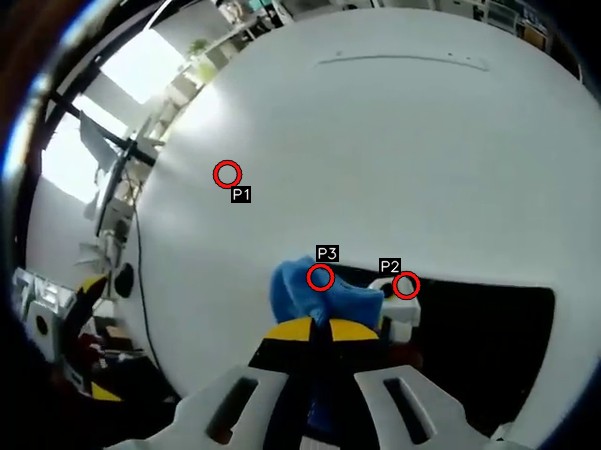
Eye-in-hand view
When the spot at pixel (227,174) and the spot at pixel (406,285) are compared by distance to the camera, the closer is the spot at pixel (406,285).
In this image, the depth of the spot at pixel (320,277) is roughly 11.8 centimeters.
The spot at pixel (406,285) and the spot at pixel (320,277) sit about 5.7 centimeters from each other.
